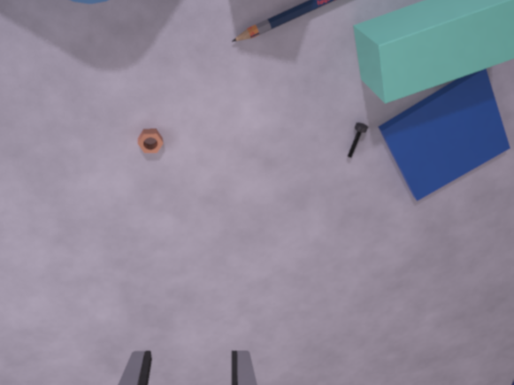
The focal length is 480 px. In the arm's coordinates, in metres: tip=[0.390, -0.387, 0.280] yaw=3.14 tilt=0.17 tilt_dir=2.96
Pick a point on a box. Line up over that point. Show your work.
Box: at (436, 40)
Where the gripper would land: (153, 38)
Error right in the image ~ 0.211 m
Error up in the image ~ 0.002 m
Image right, in the arm's axes = (cos(yaw), sin(yaw)) = (cos(3.14), sin(3.14)) = (-1.000, 0.002)
Image up, in the arm's axes = (-sin(yaw), cos(yaw)) = (-0.002, -1.000)
Move = error right * image right + error up * image up = 0.211 * (-1.000, 0.002) + 0.002 * (-0.002, -1.000) = (-0.211, -0.002) m
Target = tip + move = (0.390, -0.387) + (-0.211, -0.002) = (0.179, -0.389) m
Distance to move = sqrt((-0.211)**2 + (-0.002)**2) = 0.211 m
Lined up already (within 0.02 m)? 0.211 >= 0.02, so no
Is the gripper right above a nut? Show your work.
Nut: at (153, 146)
Where the gripper would land: (153, 38)
Error right in the image ~ -0.010 m
Error up in the image ~ -0.095 m
Image right, in the arm's axes = (cos(yaw), sin(yaw)) = (cos(3.14), sin(3.14)) = (-1.000, 0.002)
Image up, in the arm's axes = (-sin(yaw), cos(yaw)) = (-0.002, -1.000)
Move = error right * image right + error up * image up = -0.010 * (-1.000, 0.002) + (-0.095) * (-0.002, -1.000) = (0.010, 0.095) m
Target = tip + move = (0.390, -0.387) + (0.010, 0.095) = (0.400, -0.292) m
Distance to move = sqrt(0.010**2 + 0.095**2) = 0.096 m
Lined up (within 0.02 m)? 0.096 >= 0.02, so no
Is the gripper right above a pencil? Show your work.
Pencil: at (314, 3)
Where the gripper would land: (153, 38)
Error right in the image ~ 0.127 m
Error up in the image ~ 0.022 m
Image right, in the arm's axes = (cos(yaw), sin(yaw)) = (cos(3.14), sin(3.14)) = (-1.000, 0.002)
Image up, in the arm's axes = (-sin(yaw), cos(yaw)) = (-0.002, -1.000)
Move = error right * image right + error up * image up = 0.127 * (-1.000, 0.002) + 0.022 * (-0.002, -1.000) = (-0.127, -0.022) m
Target = tip + move = (0.390, -0.387) + (-0.127, -0.022) = (0.263, -0.409) m
Distance to move = sqrt((-0.127)**2 + (-0.022)**2) = 0.129 m
Lined up (within 0.02 m)? 0.129 >= 0.02, so no
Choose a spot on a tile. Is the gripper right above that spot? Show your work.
Tile: at (447, 134)
Where the gripper would land: (153, 38)
Error right in the image ~ 0.274 m
Error up in the image ~ -0.109 m
Image right, in the arm's axes = (cos(yaw), sin(yaw)) = (cos(3.14), sin(3.14)) = (-1.000, 0.002)
Image up, in the arm's axes = (-sin(yaw), cos(yaw)) = (-0.002, -1.000)
Move = error right * image right + error up * image up = 0.274 * (-1.000, 0.002) + (-0.109) * (-0.002, -1.000) = (-0.274, 0.110) m
Target = tip + move = (0.390, -0.387) + (-0.274, 0.110) = (0.116, -0.277) m
Distance to move = sqrt((-0.274)**2 + 0.110**2) = 0.295 m
Lined up (within 0.02 m)? 0.295 >= 0.02, so no
